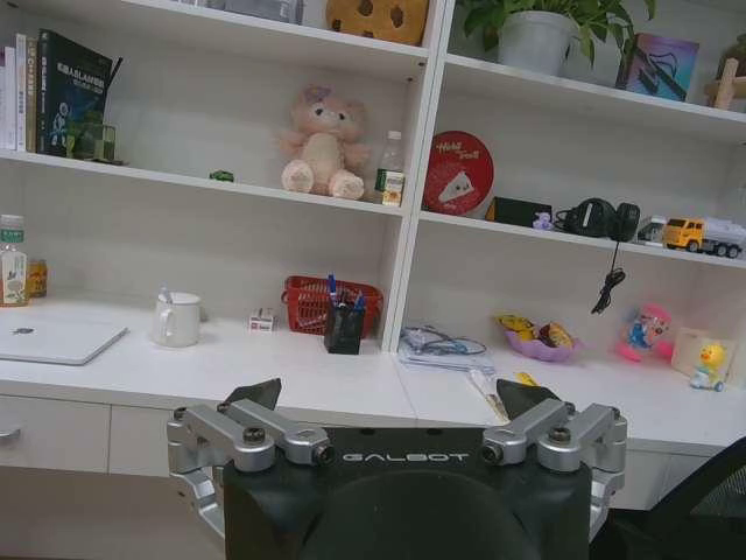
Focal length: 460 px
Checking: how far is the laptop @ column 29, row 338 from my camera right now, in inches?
33in
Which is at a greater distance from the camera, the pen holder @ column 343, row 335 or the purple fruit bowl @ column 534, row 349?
the purple fruit bowl
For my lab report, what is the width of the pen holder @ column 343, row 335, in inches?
3in
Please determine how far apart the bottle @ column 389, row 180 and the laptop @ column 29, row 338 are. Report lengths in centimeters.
80cm
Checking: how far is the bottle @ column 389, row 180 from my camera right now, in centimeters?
108cm
